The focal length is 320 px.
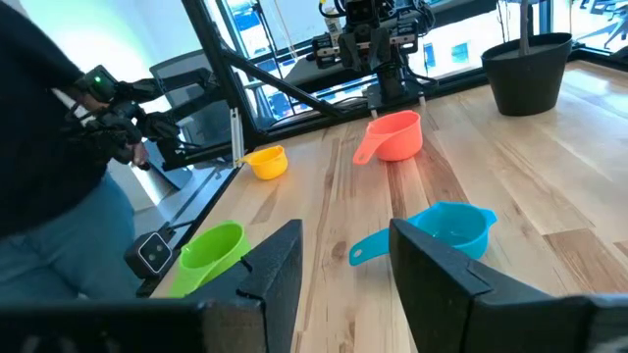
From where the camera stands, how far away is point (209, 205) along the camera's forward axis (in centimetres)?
59.0

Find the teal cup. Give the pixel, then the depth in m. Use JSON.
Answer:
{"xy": [450, 228], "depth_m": 0.314}

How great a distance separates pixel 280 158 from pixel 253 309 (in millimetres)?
546

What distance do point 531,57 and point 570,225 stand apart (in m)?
0.264

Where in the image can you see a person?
(49,196)

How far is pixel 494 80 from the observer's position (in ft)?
1.649

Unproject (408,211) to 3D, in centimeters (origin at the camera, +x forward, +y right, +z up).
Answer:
(38.9, 10.8, -4.1)

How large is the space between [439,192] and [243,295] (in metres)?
0.380

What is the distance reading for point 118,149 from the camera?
695 millimetres

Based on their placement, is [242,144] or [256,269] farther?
[242,144]

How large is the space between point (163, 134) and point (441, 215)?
2.498 feet

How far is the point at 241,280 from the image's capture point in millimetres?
64

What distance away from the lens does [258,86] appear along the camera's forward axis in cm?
79.4

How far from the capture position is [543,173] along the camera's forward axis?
1.208 feet

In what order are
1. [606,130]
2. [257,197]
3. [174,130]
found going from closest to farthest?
[606,130]
[257,197]
[174,130]

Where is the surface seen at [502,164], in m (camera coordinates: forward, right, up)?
(0.409, 0.236, 0.017)

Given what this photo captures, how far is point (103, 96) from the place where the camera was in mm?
705

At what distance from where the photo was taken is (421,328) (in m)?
0.081

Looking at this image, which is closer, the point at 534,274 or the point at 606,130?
the point at 534,274
